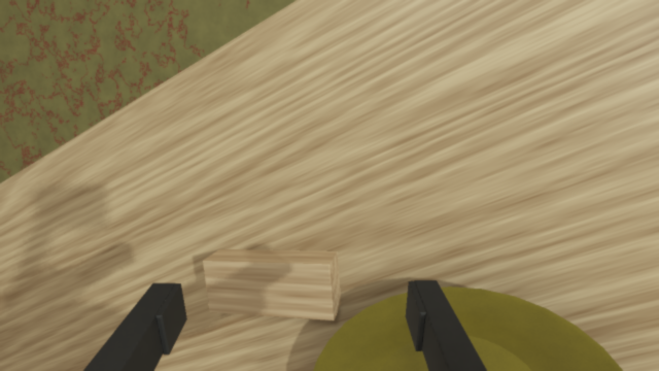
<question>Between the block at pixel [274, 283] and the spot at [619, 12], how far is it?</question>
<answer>About 23 centimeters</answer>
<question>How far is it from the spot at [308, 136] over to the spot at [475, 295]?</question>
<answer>About 13 centimeters</answer>
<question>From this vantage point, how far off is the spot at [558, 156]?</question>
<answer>About 20 centimeters</answer>
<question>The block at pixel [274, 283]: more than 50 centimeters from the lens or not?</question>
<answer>No</answer>
